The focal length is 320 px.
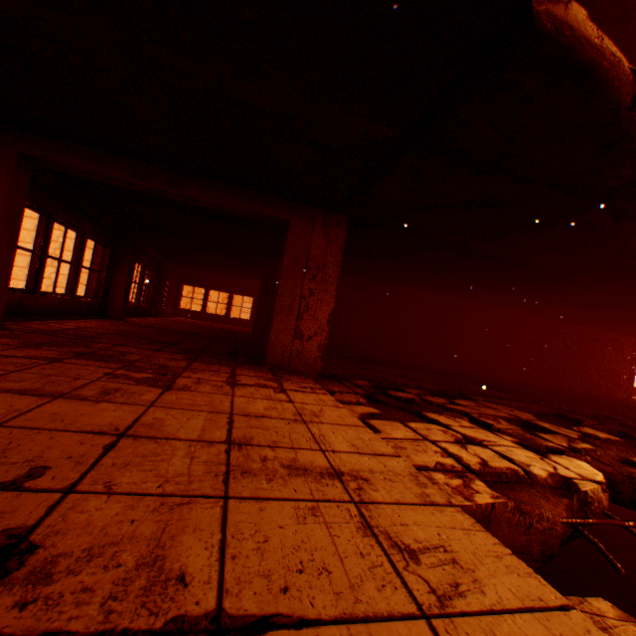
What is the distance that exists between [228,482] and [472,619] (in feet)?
3.21

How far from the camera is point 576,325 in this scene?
42.6 feet

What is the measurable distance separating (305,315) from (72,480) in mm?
4031

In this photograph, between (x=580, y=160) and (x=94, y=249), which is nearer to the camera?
(x=580, y=160)

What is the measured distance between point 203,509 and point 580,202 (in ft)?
15.7

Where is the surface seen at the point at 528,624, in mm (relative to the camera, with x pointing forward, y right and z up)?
(913, 603, -880)

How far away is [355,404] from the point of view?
3807 mm

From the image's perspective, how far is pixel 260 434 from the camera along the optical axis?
2.04 meters

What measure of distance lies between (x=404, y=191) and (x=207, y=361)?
3.56m

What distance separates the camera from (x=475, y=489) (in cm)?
200

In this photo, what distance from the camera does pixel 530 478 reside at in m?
2.48

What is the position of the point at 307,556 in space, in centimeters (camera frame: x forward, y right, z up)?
(103, -3, -77)

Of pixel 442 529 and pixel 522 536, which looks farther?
pixel 522 536

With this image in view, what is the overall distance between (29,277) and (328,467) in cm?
686

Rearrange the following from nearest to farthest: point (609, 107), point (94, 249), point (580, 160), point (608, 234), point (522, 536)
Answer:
1. point (522, 536)
2. point (609, 107)
3. point (580, 160)
4. point (608, 234)
5. point (94, 249)

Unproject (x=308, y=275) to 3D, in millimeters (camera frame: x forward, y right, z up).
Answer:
(5129, -152, 681)

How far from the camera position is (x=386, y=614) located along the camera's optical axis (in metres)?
0.86

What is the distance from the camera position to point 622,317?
32.1 feet

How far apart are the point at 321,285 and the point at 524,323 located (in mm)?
10705

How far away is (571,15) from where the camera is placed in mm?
1957

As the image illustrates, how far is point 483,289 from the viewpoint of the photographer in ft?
30.2

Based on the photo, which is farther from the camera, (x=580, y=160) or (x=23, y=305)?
(x=23, y=305)

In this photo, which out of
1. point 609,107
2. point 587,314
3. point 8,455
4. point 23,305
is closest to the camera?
point 8,455
